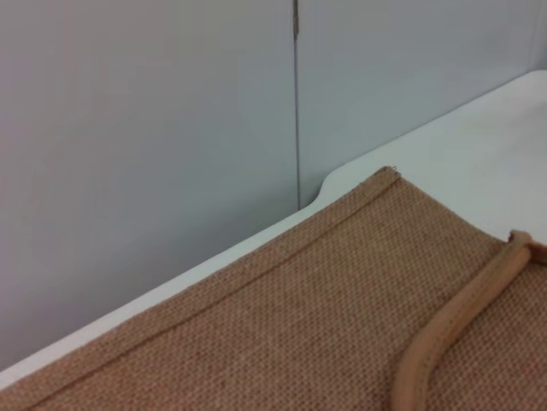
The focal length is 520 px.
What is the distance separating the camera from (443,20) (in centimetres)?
46.3

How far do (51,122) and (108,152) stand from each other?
1.39 inches

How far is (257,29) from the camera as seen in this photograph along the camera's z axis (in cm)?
32.6

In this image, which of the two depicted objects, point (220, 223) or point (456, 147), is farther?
point (456, 147)

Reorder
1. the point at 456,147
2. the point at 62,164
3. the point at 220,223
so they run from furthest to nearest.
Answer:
the point at 456,147 > the point at 220,223 > the point at 62,164

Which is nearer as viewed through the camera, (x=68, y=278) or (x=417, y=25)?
(x=68, y=278)

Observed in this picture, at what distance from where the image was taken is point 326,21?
36.5cm

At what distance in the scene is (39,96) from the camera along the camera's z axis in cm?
25.3

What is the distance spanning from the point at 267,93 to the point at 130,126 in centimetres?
10.2

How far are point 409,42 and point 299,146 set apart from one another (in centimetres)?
14.1

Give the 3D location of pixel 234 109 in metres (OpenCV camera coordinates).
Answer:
(-0.021, -0.064, 0.336)

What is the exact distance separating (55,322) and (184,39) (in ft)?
0.584

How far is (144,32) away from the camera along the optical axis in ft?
0.906

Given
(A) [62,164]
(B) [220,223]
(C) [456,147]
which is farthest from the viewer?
(C) [456,147]

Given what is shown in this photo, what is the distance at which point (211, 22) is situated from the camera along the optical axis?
30.1cm

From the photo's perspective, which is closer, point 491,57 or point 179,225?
point 179,225

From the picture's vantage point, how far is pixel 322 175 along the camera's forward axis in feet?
1.391

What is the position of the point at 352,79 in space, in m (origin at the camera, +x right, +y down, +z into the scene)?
(0.066, -0.100, 0.406)

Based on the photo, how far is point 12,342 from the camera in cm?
29.1

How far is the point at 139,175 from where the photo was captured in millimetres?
306

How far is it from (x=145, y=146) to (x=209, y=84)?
0.055 metres

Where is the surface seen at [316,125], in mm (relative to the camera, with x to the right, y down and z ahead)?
(37, -63, 397)

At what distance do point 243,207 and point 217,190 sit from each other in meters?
0.030
